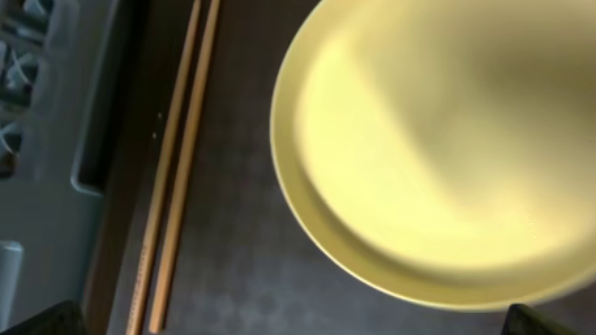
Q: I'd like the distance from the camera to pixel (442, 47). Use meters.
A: 0.229 m
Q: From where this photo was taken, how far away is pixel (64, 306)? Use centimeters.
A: 8.7 cm
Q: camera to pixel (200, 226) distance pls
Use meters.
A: 0.265 m
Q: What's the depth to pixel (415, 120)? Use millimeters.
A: 229 mm
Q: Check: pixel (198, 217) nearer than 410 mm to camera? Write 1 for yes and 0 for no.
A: 1
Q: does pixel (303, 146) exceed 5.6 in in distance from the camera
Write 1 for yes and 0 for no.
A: 1
